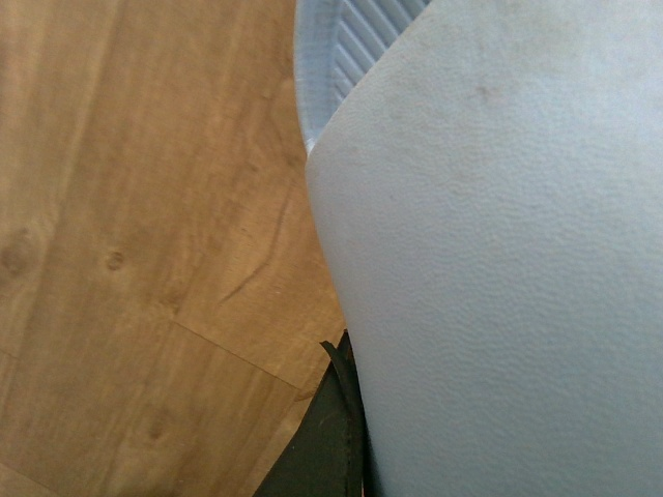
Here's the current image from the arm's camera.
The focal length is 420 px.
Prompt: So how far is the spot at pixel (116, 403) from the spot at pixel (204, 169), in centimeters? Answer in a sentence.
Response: From the spot at pixel (116, 403) to the spot at pixel (204, 169) it is 21.4 cm.

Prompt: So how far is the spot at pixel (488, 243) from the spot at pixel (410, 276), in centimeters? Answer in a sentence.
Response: From the spot at pixel (488, 243) to the spot at pixel (410, 276) it is 1.3 cm.

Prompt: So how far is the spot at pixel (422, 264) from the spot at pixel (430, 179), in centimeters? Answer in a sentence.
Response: From the spot at pixel (422, 264) to the spot at pixel (430, 179) it is 1.3 cm.

